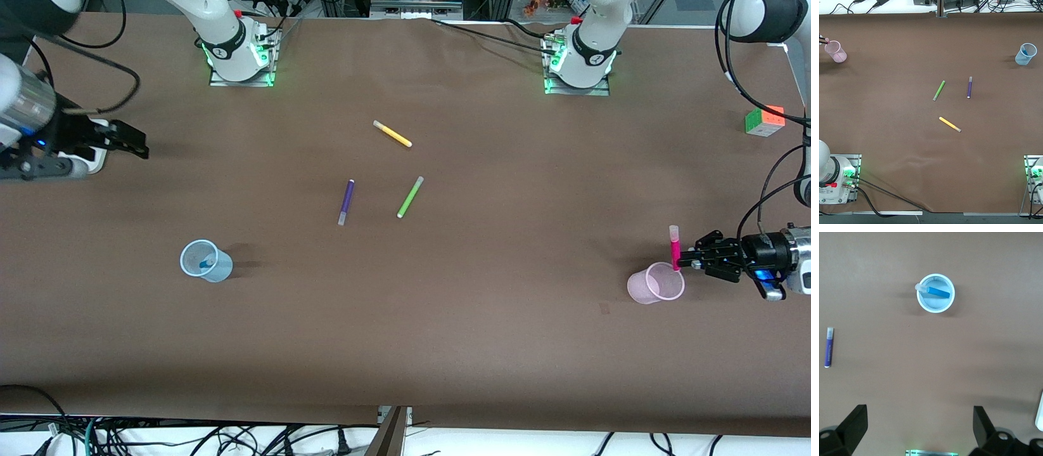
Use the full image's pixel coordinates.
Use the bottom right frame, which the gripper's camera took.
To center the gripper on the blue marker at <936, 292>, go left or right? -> Right
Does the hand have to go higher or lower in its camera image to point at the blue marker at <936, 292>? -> Up
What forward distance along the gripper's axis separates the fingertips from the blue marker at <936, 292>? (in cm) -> 31 cm
